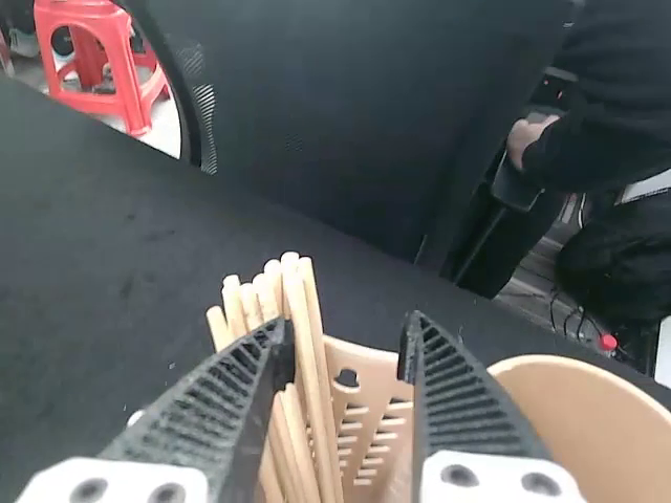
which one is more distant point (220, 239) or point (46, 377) Point (220, 239)
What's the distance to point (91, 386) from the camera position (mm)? 301 mm
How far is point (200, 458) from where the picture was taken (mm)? 82 mm
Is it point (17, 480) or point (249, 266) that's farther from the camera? Point (249, 266)
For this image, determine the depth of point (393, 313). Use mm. 357 mm
